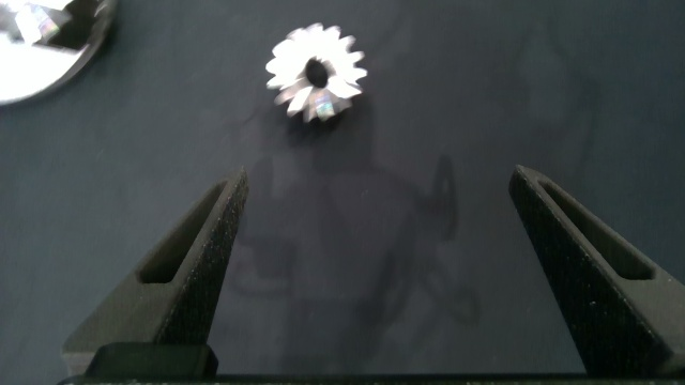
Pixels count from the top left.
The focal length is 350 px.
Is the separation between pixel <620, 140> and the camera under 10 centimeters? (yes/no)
No
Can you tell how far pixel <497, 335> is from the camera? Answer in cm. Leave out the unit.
23.3
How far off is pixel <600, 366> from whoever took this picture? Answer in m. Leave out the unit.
0.080
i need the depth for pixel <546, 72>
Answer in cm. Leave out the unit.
19.2
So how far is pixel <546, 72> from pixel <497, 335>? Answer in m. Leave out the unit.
0.169
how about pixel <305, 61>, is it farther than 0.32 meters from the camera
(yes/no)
No
